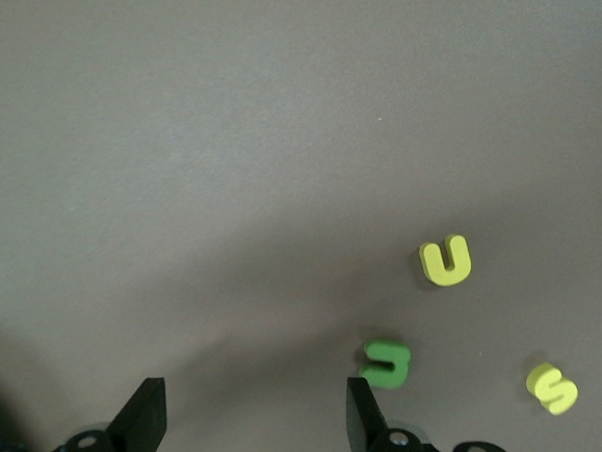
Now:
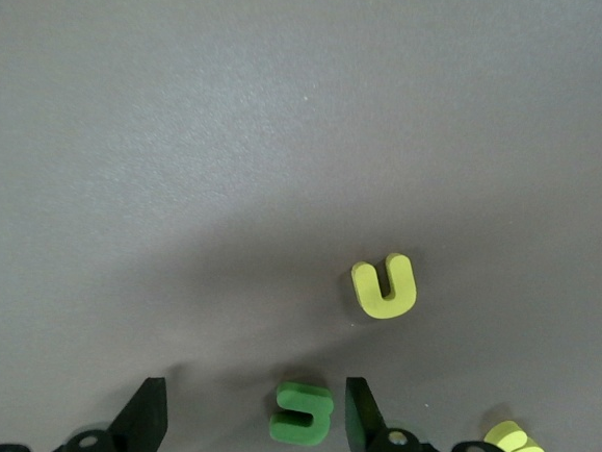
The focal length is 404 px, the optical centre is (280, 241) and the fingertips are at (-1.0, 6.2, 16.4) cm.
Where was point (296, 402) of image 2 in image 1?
[381, 353]
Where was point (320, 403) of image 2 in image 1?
[400, 353]
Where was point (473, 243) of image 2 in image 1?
[514, 224]
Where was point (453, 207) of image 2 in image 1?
[497, 197]
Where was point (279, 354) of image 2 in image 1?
[361, 319]
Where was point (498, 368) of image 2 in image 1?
[536, 321]
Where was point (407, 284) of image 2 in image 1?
[463, 258]
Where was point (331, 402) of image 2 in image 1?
[408, 352]
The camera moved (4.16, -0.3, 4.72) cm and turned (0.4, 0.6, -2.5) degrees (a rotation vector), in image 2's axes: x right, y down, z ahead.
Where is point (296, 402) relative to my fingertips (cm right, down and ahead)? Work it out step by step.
In image 1: (381, 353)
Lens distortion: small
Corrected for the turn = (381, 353) rotated by (-0.4, -0.6, 2.5) degrees = (372, 360)
Shift in x = 372 - 296 = 76 px
Pixels from centre = 372 - 280 = 92 px
Depth = (focal length * move right - pixels from centre * move ahead) / shift = (404 * 4.16 - 92 * 4.72) / 76 = (1680.64 - 434.24) / 76 = 1246.4 / 76 = 16.4 cm
Right of the camera = (x - centre x) * depth / focal length = (296 - 280) * 16.4 / 404 = 0.6 cm
Down from the camera = (y - centre y) * depth / focal length = (402 - 241) * 16.4 / 404 = 6.5 cm
Offset = (right, down, depth) - fingertips = (0.6, 6.5, 16.4) - (-1.0, 6.2, 16.4) = (1.6, 0.3, 0.0) cm
Would the fingertips close on that exact spot? yes
